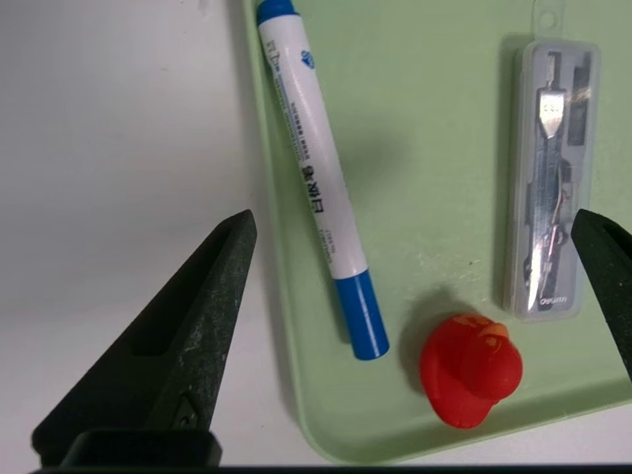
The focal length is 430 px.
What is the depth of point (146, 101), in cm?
16.1
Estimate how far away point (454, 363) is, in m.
0.182
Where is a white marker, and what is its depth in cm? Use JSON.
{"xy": [278, 22], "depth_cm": 15.6}
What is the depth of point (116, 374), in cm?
6.8
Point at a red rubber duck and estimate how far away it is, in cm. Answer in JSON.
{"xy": [472, 366], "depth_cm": 17.3}
